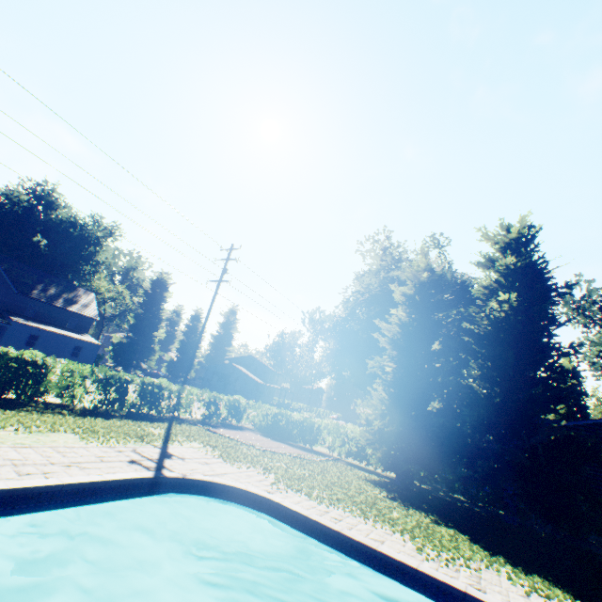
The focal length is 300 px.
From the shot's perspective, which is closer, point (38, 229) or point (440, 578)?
point (440, 578)

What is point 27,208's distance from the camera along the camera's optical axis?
173ft

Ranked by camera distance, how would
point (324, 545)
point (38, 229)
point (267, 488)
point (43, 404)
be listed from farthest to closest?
point (38, 229), point (43, 404), point (267, 488), point (324, 545)

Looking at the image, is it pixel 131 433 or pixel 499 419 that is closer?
pixel 131 433

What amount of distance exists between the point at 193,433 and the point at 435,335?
40.9 ft

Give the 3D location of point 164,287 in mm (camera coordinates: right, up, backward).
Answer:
(-20035, 1997, -44062)

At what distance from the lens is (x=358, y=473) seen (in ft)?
47.2

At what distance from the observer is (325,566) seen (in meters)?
6.68

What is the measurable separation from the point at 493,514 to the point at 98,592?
1360 cm

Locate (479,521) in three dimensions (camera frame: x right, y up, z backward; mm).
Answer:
(6468, -8004, -10922)

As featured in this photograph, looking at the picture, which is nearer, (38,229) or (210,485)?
(210,485)

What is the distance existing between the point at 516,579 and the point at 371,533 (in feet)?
10.2

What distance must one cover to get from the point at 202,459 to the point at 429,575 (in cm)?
707

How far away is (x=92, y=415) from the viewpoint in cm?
1216

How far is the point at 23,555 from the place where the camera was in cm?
525

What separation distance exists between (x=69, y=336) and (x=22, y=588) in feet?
138

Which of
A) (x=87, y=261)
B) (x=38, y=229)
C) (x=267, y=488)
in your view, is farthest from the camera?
(x=38, y=229)

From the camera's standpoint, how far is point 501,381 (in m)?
13.0

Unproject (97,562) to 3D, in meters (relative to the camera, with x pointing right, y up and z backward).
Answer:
(-4.25, -5.45, -6.29)

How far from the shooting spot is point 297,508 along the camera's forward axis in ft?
24.7

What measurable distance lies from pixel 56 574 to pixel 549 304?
17337 millimetres

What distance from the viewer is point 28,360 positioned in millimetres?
11227

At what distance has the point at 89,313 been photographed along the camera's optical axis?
4562cm
